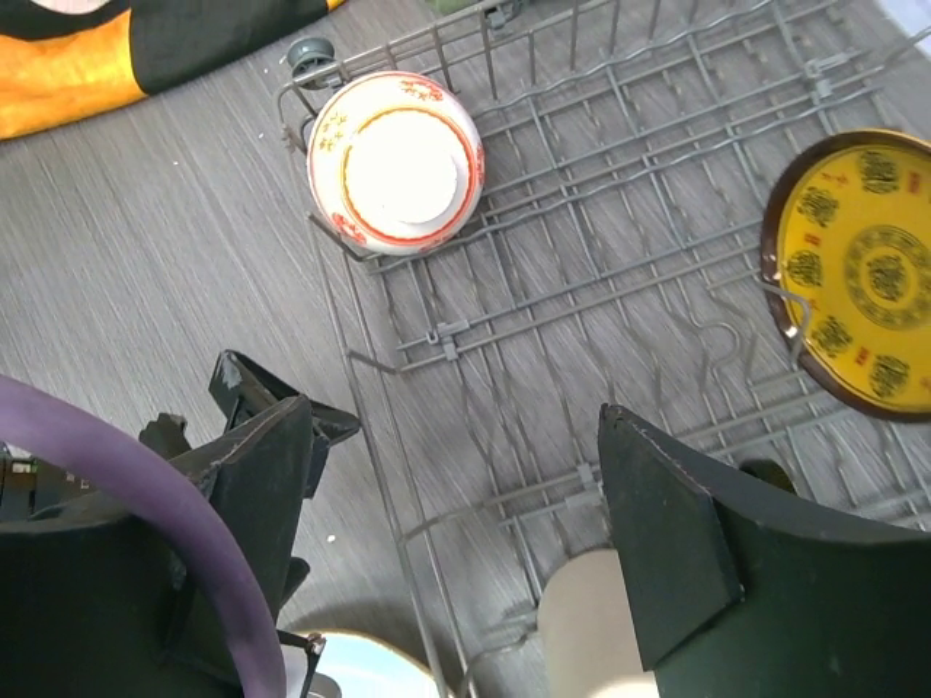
end effector to the small red-orange patterned bowl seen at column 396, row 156 axial: 19.6 centimeters.
the small yellow plate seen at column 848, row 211 forward offset from the fingertips along the gripper's pointing direction: 16.8 centimeters.
the small red-orange patterned bowl horizontal offset from tool tip: 3.7 centimeters to the left.
the small yellow plate L-R distance from jaws: 20.6 centimeters to the right.
